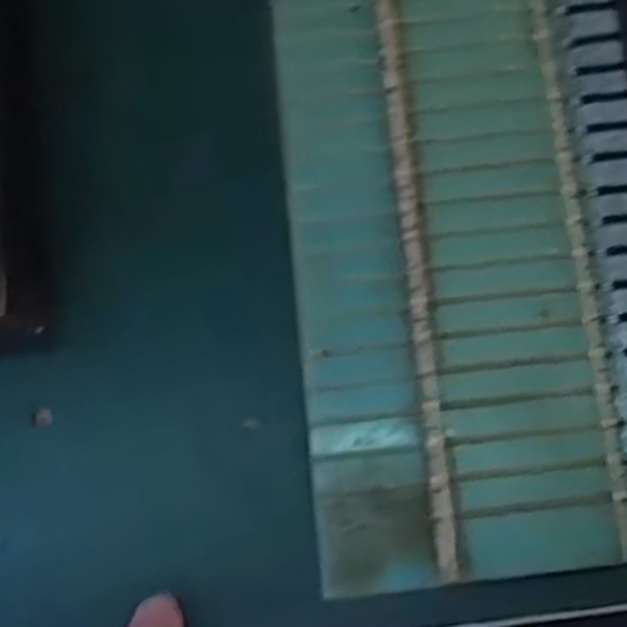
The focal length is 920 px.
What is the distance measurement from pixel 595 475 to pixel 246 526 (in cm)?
11.6

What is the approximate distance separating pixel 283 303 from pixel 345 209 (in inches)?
1.59

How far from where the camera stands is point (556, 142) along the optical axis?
32.2cm

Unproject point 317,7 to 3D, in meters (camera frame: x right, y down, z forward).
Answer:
(0.003, -0.114, 0.351)

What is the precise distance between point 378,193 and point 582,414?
105 mm

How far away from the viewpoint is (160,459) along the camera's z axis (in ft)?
1.037

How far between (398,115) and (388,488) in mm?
133

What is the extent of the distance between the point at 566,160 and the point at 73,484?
20.3 cm

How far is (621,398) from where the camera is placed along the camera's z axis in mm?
300

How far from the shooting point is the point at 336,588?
293 millimetres

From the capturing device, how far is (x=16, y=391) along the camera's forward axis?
0.325 metres

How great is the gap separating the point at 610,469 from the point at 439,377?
64 millimetres

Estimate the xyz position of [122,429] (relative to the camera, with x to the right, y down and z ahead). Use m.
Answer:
(-0.064, 0.040, 0.320)

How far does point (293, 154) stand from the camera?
1.113ft

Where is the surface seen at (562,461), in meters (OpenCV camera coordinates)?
(0.082, 0.049, 0.293)

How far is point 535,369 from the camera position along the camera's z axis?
0.993ft

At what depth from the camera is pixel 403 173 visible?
1.069ft

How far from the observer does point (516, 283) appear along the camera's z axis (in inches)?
12.26
